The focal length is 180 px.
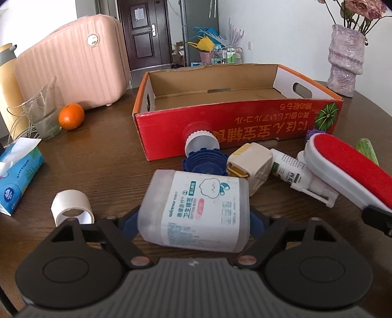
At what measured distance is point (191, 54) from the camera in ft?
8.671

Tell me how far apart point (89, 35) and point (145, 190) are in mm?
361

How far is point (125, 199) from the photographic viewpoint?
19.9cm

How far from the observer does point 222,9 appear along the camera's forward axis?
197.4 centimetres

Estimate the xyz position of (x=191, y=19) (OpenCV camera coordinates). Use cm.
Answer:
(-4.9, -223.1, 220.8)

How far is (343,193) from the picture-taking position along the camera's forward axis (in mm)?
127

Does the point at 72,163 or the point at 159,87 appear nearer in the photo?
the point at 72,163

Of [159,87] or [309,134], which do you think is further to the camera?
[159,87]

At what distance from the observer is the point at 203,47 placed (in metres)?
2.244

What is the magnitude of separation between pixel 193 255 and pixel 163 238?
43 millimetres

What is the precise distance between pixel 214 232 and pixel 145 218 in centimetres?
4.8

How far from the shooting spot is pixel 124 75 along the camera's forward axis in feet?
1.293

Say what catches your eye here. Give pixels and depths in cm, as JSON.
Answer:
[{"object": "wooden counter", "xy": [103, 156], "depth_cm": 26.3}, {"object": "frosted plastic swab box", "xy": [196, 210], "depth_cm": 12.4}]

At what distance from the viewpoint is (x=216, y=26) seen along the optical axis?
230.1cm

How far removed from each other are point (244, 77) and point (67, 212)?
1.481ft

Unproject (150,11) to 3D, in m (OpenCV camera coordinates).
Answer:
(-1.060, -3.643, 3.154)

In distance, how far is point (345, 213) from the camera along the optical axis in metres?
0.155

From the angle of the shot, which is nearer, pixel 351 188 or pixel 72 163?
pixel 351 188
